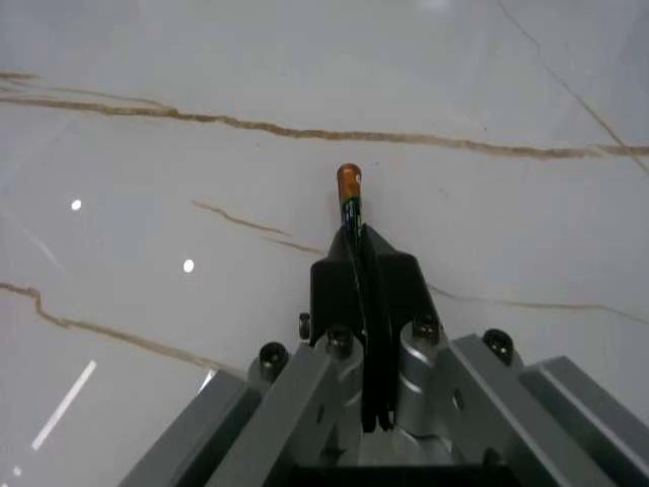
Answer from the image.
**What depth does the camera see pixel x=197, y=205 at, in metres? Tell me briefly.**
Pixel x=197, y=205 appears at a camera distance of 0.153m.

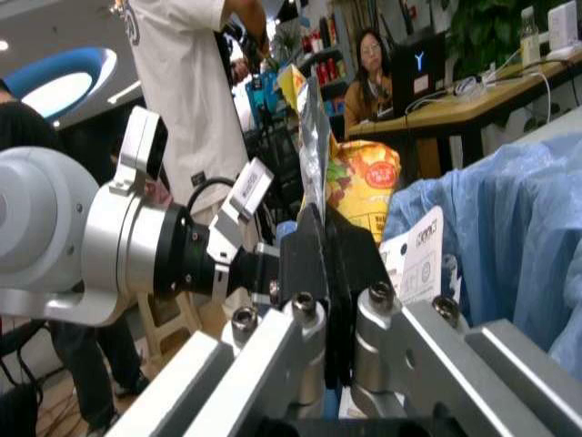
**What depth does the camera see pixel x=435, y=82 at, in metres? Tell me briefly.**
Pixel x=435, y=82 appears at a camera distance of 1.578m.

